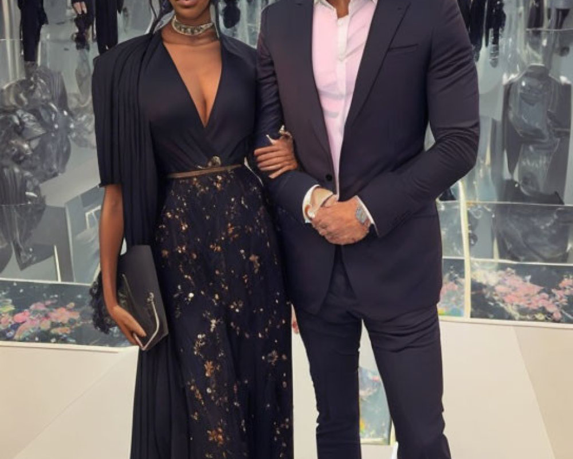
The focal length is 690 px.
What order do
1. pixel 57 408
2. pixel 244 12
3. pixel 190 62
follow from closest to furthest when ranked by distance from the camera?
pixel 190 62, pixel 57 408, pixel 244 12

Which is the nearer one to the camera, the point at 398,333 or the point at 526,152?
the point at 398,333

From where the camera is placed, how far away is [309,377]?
294 centimetres

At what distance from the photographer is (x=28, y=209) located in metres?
3.48

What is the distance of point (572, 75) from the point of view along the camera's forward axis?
3.70 m

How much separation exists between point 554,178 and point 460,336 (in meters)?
1.12

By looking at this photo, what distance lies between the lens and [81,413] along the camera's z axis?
2789mm

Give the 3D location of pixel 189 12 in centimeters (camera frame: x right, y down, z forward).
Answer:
(-21, -47, 147)

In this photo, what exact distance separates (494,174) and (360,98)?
2675mm

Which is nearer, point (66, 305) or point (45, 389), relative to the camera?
point (45, 389)

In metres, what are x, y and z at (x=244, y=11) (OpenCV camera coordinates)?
(-0.21, -1.09, 3.43)

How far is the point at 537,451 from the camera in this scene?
7.76 feet

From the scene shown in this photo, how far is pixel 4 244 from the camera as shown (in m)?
3.42

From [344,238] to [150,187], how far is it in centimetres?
44

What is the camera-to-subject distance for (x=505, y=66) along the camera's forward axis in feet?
12.4

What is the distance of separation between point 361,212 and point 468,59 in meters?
0.38

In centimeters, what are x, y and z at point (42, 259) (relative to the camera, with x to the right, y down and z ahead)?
(-125, 15, 352)

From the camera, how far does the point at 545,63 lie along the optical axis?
12.2 feet

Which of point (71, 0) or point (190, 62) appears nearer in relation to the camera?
point (190, 62)

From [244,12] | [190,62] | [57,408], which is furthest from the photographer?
[244,12]

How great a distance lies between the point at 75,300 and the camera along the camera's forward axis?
3562 millimetres

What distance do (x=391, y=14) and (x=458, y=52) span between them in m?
0.16

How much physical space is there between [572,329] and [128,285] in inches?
106
